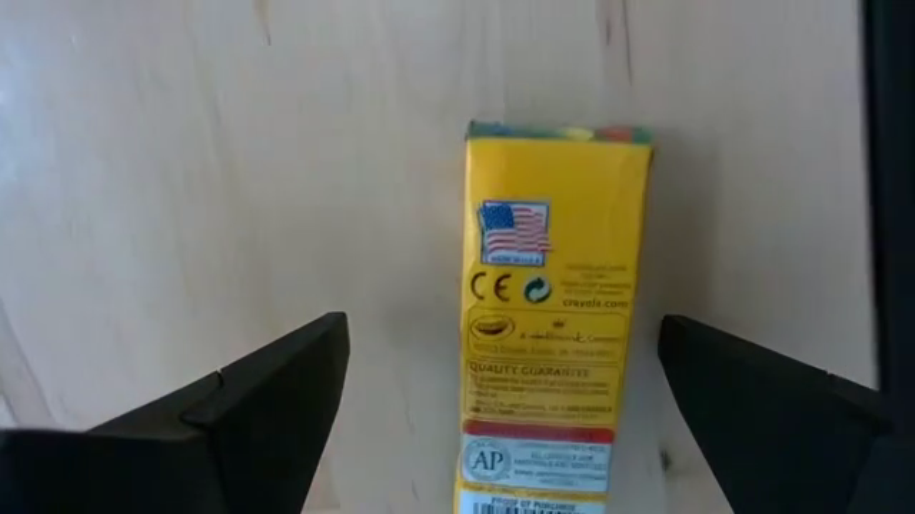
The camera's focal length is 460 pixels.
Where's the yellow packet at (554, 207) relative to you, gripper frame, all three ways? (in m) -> 0.008 metres right, 0.034 metres up, 0.007 metres back
